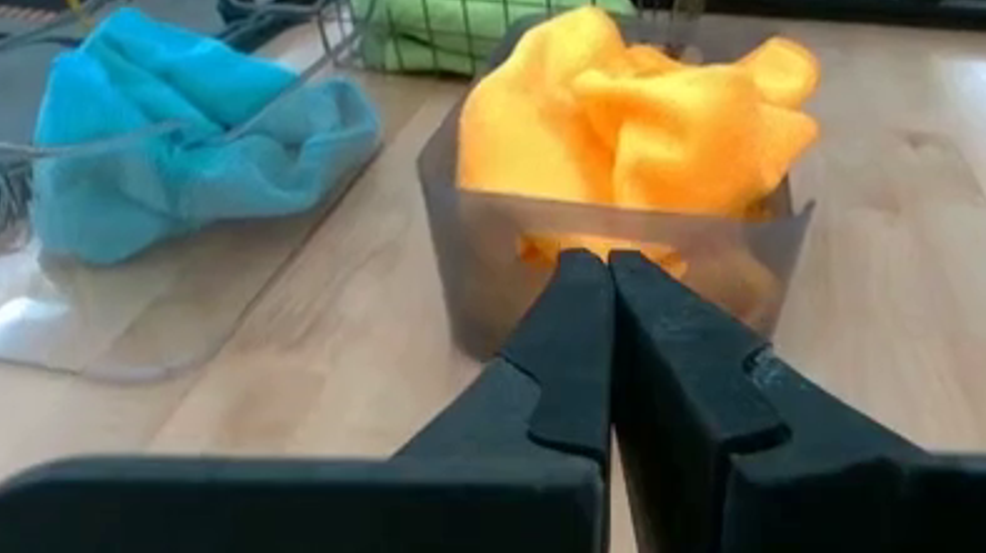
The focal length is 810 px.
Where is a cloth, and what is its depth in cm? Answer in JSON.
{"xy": [206, 151], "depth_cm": 36.0}
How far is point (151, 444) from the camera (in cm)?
28.3
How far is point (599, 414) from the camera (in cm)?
6.5
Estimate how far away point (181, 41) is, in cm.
41.7
